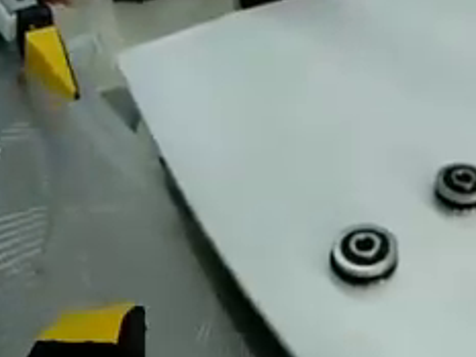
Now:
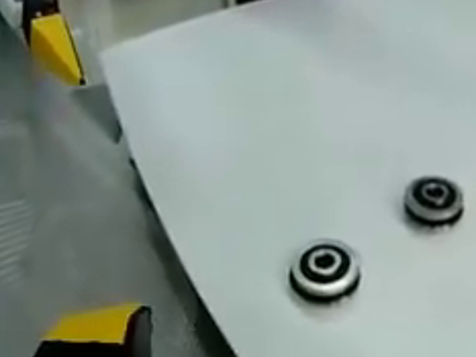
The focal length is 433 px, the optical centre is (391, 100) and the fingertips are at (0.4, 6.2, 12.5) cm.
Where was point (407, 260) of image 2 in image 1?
[440, 243]
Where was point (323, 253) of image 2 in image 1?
[364, 237]
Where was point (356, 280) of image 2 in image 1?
[394, 263]
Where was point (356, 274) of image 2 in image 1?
[394, 257]
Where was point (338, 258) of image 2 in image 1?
[377, 241]
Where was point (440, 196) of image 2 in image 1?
[468, 182]
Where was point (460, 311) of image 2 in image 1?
out of view
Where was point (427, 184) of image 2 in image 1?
[456, 170]
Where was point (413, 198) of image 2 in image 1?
[443, 184]
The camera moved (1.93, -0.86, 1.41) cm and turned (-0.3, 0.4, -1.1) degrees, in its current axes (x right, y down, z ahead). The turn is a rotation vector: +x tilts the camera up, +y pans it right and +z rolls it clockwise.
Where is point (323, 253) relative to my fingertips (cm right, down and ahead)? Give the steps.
In image 1: (364, 237)
Lens distortion: too large to triangulate
Estimated depth ≈ 25.3 cm
Right of the camera ≈ -4.2 cm
Down from the camera ≈ 9.4 cm
Offset = (right, down, depth) - fingertips = (-4.2, 9.4, 25.3) - (0.4, 6.2, 12.5) = (-4.6, 3.2, 12.8) cm
Is that point where the fingertips would close? no
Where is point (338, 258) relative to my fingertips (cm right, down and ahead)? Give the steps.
In image 1: (377, 241)
Lens distortion: too large to triangulate
Estimated depth ≈ 25.0 cm
Right of the camera ≈ -3.2 cm
Down from the camera ≈ 9.6 cm
Offset = (right, down, depth) - fingertips = (-3.2, 9.6, 25.0) - (0.4, 6.2, 12.5) = (-3.6, 3.4, 12.5) cm
Is that point where the fingertips would close? no
